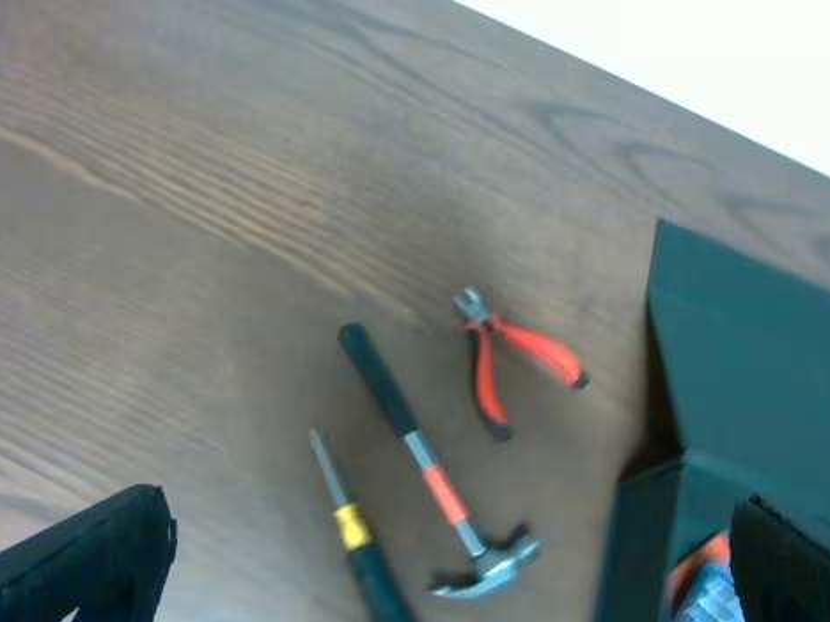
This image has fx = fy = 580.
**If the yellow-handled screwdriver @ x=376, y=578 were pushed toward the left edge of the photo, would it get horizontally farther from the red-handled pliers @ x=543, y=346? Format: JSON**
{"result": "yes"}

**Sliding the yellow-handled screwdriver @ x=376, y=578 toward the red-handled pliers @ x=543, y=346? Push it left or right, as the camera sees it? Format: JSON**
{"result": "right"}

